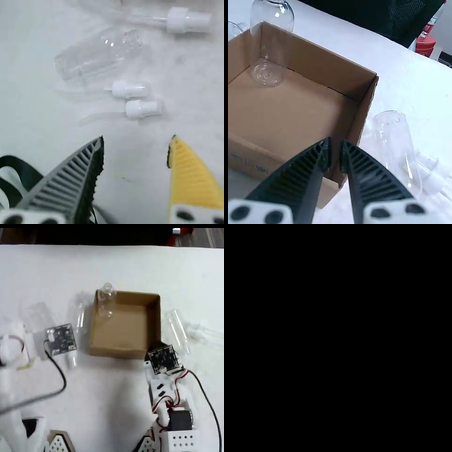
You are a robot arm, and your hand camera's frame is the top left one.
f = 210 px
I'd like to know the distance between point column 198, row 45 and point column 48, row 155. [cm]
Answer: 30.1 cm
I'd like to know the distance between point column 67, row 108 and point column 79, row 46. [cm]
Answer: 9.6 cm
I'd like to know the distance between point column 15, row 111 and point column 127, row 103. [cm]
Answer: 23.5 cm
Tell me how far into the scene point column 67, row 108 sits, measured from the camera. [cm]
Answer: 33.1 cm
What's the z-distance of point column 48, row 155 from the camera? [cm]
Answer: 38.3 cm
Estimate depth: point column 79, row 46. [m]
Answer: 0.290 m
